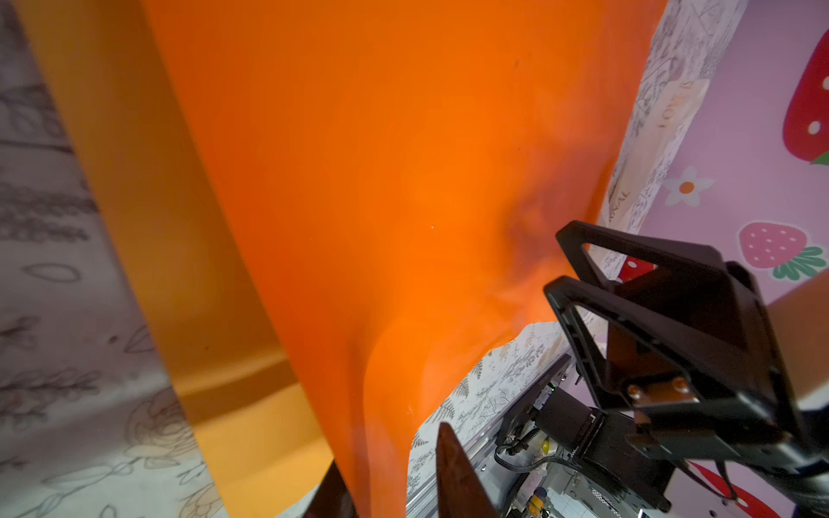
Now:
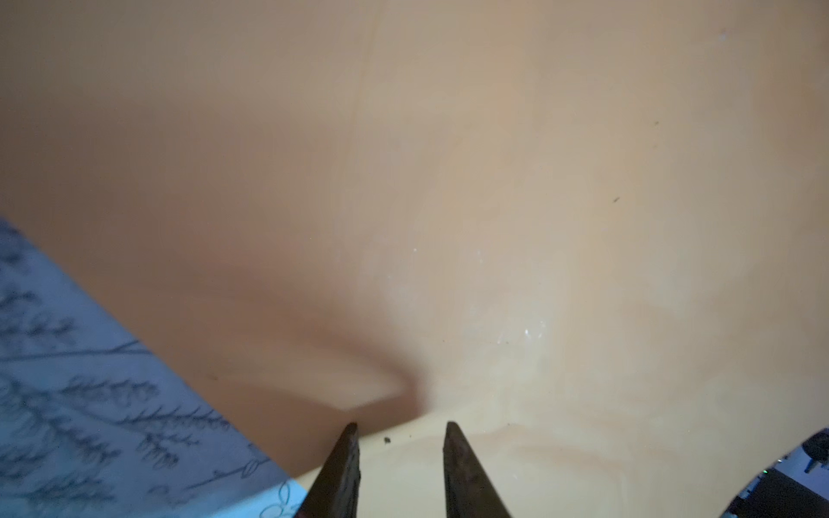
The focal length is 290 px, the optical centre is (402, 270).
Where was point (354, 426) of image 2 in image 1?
moved
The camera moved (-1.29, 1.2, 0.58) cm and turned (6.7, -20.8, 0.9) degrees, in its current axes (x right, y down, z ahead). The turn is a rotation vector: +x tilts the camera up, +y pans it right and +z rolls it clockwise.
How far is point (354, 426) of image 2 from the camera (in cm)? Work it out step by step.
In image 1: it moved, so can't triangulate
Depth ≈ 9.0 cm
